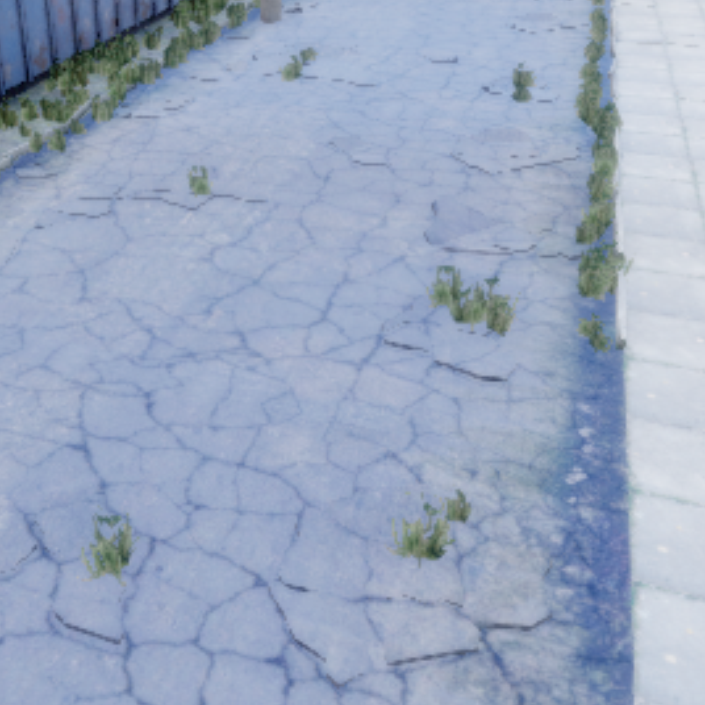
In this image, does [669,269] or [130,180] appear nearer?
[669,269]

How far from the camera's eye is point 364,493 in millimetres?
7132

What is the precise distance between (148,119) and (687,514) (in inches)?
432

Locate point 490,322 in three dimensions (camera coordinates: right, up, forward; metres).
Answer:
(1.36, 0.36, 9.34)

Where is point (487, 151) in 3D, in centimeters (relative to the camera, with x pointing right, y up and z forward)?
(204, 326, 1389)

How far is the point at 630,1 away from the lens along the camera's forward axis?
23.2m

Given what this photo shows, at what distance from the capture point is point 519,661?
6109 mm

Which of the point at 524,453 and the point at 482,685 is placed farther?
the point at 524,453

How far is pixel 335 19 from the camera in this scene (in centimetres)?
2135

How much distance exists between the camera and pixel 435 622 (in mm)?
6236

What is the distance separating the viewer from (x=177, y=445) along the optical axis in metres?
7.50

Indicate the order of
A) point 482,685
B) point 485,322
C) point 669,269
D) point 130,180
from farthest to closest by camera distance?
point 130,180 → point 669,269 → point 485,322 → point 482,685

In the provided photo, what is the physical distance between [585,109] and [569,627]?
1082 cm

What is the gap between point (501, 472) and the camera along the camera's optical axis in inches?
300

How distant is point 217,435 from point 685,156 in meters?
9.66

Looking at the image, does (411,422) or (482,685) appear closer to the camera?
(482,685)

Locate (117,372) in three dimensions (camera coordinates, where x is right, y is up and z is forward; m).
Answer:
(-2.42, -0.19, 8.31)

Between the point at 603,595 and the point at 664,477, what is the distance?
5.03 ft

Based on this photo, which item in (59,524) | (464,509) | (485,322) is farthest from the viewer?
(485,322)

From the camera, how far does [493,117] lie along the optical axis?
15.3m

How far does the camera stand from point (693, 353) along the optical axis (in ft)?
30.7

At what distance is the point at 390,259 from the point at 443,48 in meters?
10.3

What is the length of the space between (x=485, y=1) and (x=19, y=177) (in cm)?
1585
